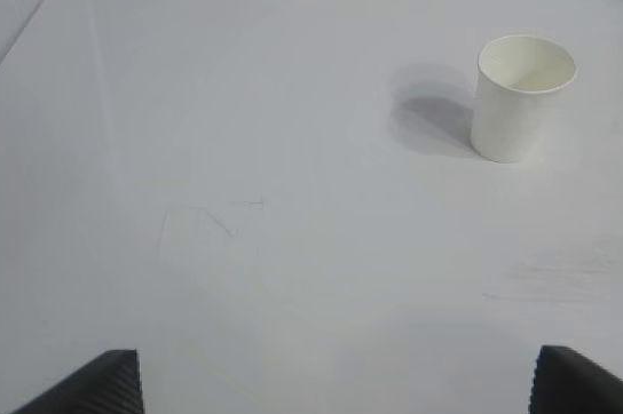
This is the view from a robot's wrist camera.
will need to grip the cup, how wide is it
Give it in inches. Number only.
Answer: 2.5
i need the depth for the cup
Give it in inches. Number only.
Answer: 19.7
